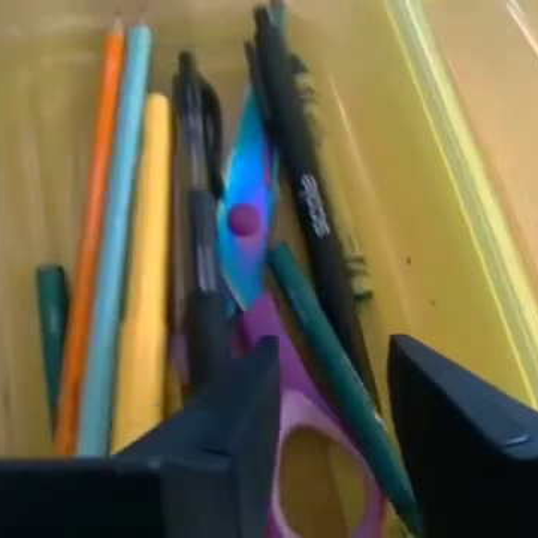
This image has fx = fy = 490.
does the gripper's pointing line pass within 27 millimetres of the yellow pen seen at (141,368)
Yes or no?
no

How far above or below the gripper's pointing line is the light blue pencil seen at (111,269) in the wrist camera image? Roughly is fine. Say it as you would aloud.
up: ten millimetres

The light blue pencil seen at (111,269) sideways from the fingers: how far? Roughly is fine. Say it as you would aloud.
left: fifty-nine millimetres

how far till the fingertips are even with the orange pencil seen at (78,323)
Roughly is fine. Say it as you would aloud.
twenty millimetres

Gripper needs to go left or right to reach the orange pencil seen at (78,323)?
left

